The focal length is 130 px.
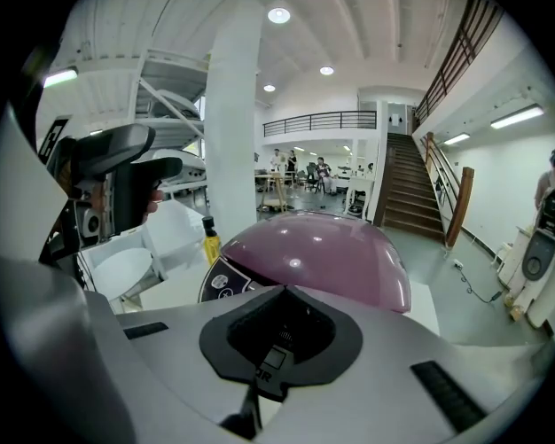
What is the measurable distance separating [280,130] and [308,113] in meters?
1.697

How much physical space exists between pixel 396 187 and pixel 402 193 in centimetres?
21.9

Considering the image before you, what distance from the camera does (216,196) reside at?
0.787 metres

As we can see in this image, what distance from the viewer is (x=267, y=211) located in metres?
2.603

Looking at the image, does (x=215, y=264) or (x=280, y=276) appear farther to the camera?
(x=215, y=264)

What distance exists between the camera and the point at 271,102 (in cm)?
574.3

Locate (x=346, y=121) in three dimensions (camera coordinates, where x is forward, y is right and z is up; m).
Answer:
(4.561, 2.921, 4.379)

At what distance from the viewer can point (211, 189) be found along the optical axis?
0.804 metres

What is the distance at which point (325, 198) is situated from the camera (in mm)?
3982

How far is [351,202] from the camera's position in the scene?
117.38 inches

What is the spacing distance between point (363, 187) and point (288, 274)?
8.173ft

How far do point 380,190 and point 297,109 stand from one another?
626.4 centimetres

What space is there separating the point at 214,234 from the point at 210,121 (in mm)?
708

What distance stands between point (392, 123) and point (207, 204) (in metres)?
8.222

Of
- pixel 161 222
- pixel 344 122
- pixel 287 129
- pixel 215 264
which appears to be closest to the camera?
pixel 215 264

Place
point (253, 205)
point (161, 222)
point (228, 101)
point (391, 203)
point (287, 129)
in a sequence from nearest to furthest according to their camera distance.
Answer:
point (228, 101), point (253, 205), point (161, 222), point (391, 203), point (287, 129)

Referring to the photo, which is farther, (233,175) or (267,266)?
(233,175)

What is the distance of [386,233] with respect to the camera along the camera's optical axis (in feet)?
5.581

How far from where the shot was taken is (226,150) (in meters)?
0.692

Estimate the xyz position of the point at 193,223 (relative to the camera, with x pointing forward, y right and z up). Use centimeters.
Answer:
(119.5, -81.4, -1.8)

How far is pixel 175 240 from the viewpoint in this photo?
0.897 metres

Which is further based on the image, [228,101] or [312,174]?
[312,174]

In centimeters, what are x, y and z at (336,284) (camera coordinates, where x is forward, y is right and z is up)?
(12.3, 6.0, -6.5)
